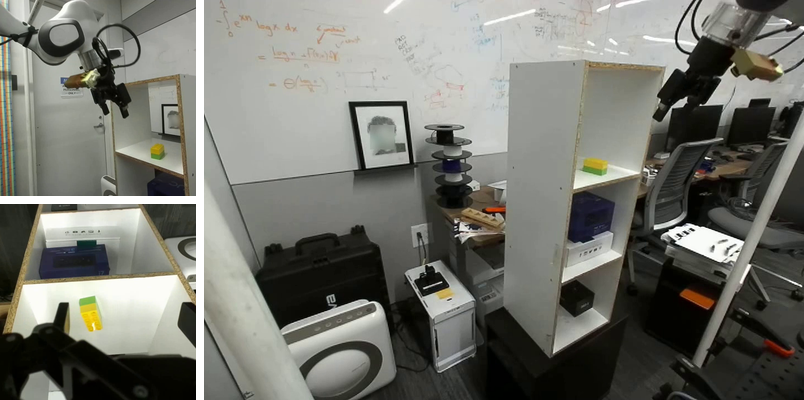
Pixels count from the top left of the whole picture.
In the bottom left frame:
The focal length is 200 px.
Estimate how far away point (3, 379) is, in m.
0.077
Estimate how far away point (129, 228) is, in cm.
62.6
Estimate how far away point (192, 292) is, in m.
0.356
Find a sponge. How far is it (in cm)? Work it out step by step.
Position in the image: (91, 314)
Endpoints: (86, 297), (94, 330)
Apparent span = sqrt((94 - 86)**2 + (330 - 297)**2) = 34 px
True span ~ 6.6 cm
Distance from the camera = focal length * true span / apparent span = 200 * 6.6 / 34 = 38.8 cm
